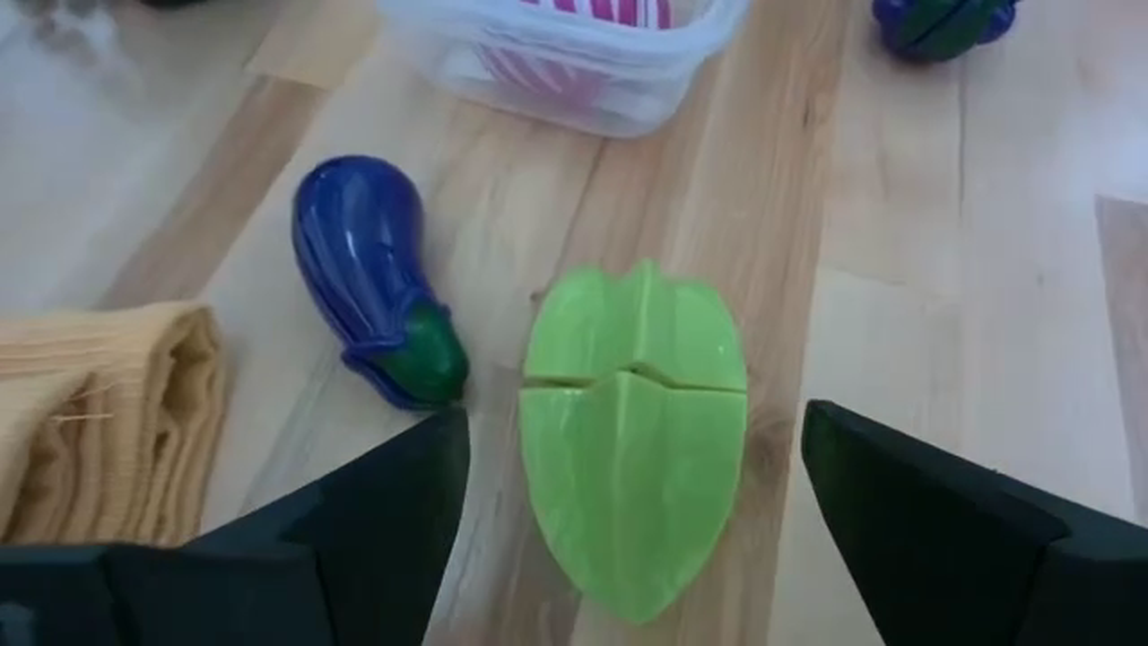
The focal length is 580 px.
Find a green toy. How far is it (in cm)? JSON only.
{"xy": [632, 397], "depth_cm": 11.6}
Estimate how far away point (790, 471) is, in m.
0.152
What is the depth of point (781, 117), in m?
0.208
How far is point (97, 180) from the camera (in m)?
0.190
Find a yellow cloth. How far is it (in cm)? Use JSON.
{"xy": [110, 374], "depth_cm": 13.2}
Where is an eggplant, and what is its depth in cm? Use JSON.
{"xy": [356, 226], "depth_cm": 14.8}
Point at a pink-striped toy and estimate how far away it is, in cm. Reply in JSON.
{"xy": [551, 79], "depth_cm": 17.4}
